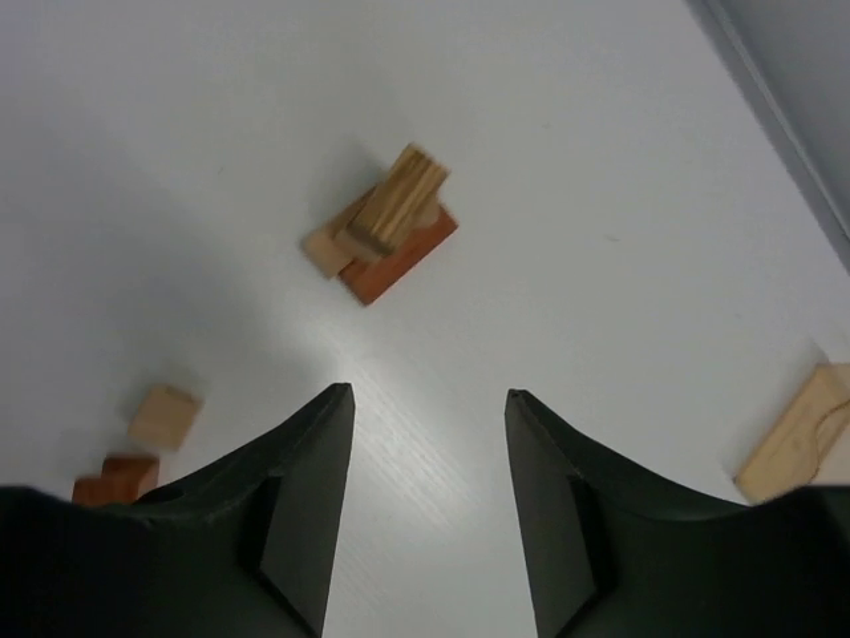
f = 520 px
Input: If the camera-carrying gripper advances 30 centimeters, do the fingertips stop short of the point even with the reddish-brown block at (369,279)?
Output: No
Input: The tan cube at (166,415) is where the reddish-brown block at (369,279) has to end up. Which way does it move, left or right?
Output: Left
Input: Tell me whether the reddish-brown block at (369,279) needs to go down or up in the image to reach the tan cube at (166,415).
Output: Down
